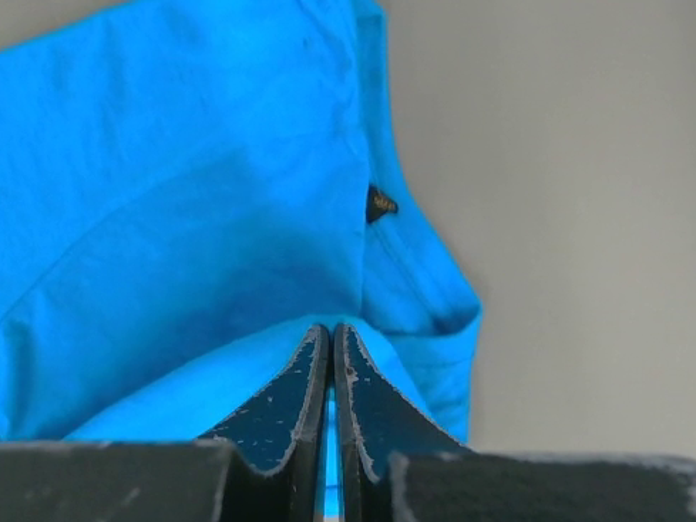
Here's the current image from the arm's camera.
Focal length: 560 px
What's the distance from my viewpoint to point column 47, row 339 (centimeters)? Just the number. 25.6
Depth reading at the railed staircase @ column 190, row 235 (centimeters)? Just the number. No railed staircase visible.
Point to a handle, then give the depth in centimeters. No handle in this image.
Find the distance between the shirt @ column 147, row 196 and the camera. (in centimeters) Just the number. 24.9
